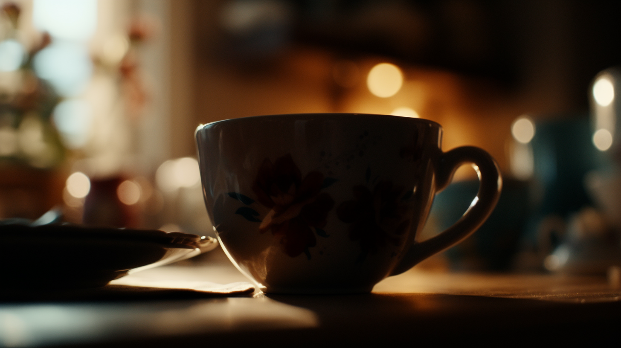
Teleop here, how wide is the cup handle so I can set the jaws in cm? 2.3cm.
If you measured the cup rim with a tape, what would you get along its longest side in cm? 8.7cm.
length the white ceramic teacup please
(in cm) 10.9cm.
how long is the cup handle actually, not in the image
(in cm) 6.1cm.
